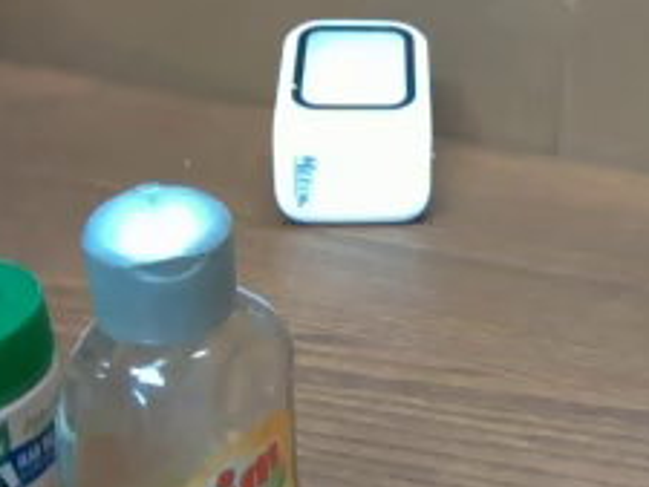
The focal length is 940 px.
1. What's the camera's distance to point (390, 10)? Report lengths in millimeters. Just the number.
654
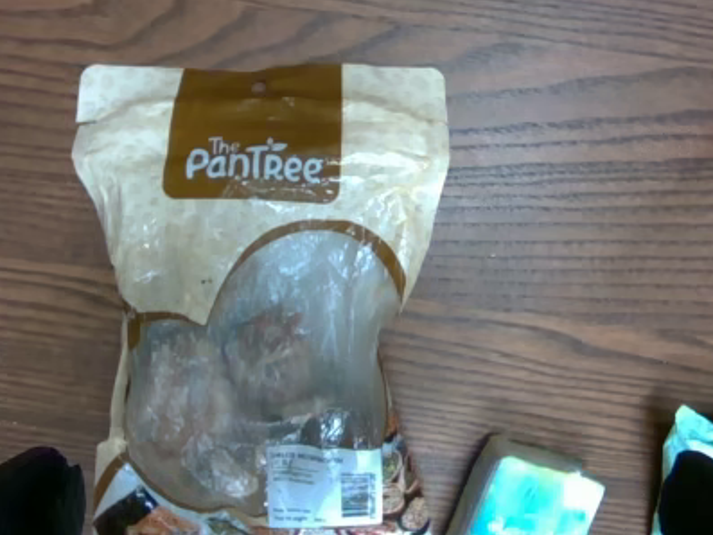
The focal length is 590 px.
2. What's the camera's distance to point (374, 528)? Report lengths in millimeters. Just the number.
253
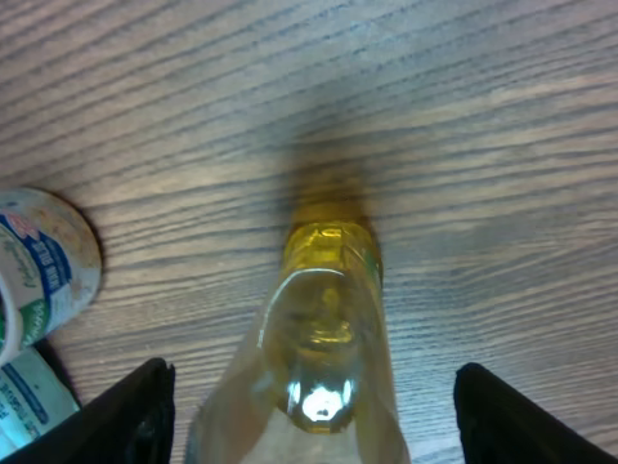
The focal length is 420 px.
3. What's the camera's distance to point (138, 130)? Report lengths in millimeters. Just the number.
188
